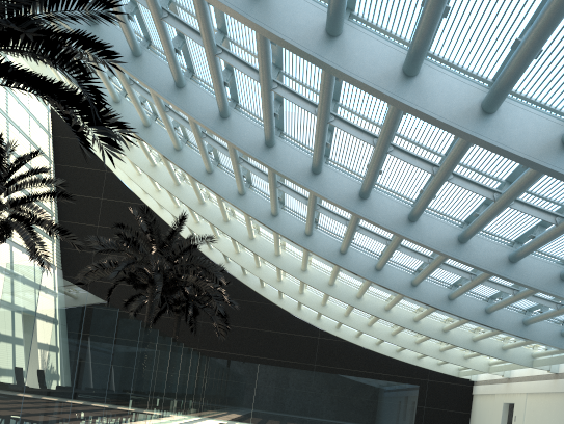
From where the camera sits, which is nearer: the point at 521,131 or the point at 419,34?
the point at 419,34

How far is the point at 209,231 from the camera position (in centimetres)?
3469

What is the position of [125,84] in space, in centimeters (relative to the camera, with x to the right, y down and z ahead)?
(-333, -265, 1993)

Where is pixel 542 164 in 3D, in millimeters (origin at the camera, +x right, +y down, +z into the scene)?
(2860, -505, 10074)

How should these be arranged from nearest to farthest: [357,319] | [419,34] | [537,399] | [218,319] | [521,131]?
[419,34]
[521,131]
[537,399]
[357,319]
[218,319]

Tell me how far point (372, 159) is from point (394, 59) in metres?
3.67

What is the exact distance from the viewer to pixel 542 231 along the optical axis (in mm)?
14602

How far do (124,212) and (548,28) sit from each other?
34980 mm

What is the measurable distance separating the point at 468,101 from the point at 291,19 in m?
2.16

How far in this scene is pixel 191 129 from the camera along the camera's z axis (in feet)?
63.2

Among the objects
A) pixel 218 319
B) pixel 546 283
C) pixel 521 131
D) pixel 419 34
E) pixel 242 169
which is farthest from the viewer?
pixel 218 319

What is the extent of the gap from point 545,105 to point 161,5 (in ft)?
20.0

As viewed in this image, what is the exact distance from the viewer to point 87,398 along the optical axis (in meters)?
16.4

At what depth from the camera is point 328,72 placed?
10.5 meters

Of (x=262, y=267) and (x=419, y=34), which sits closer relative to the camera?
(x=419, y=34)

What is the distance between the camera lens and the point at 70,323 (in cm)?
1454

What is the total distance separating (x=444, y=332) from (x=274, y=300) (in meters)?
13.5

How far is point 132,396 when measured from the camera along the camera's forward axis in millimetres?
20990

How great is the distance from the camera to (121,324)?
18717 mm

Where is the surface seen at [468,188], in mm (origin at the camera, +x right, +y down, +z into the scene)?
(2707, -323, 13262)

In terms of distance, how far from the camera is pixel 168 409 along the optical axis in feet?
90.9

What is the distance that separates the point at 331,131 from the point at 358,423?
84.3 feet

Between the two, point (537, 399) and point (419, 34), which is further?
point (537, 399)
